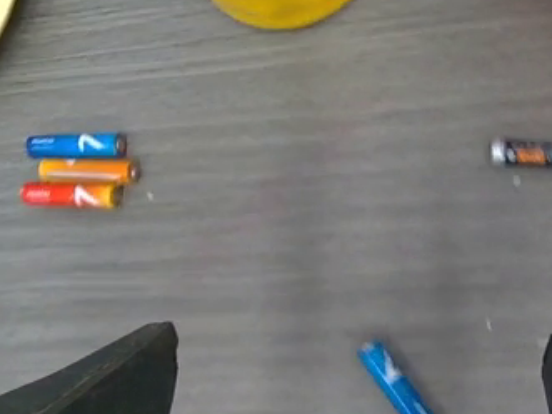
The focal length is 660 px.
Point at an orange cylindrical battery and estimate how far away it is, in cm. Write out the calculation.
Pixel: (45, 194)
Opposite edges: (20, 194), (120, 196)
Span in the image = √((120 - 20)² + (196 - 194)²) = 100 px
True span ≈ 4.5 cm
Depth = focal length · true span / span in the image = 660 · 4.5 / 100 = 29.7 cm
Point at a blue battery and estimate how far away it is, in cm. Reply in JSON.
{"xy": [376, 356], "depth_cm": 25.1}
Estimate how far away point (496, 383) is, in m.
0.250
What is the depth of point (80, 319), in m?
0.279
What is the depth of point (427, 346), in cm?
25.5
